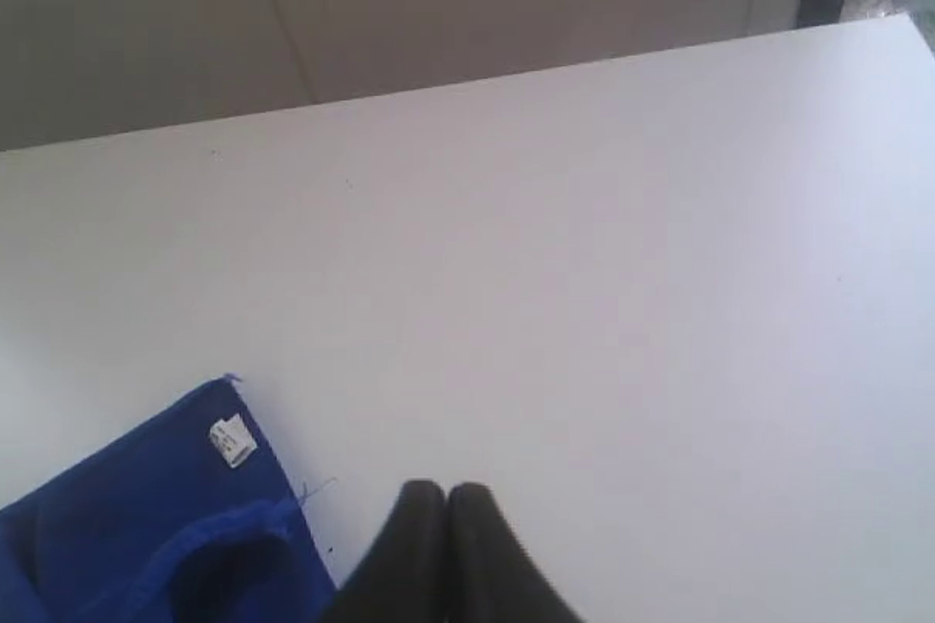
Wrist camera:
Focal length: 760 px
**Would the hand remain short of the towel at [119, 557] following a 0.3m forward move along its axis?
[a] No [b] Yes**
a

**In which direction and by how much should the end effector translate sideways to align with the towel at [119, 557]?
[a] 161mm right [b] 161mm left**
b

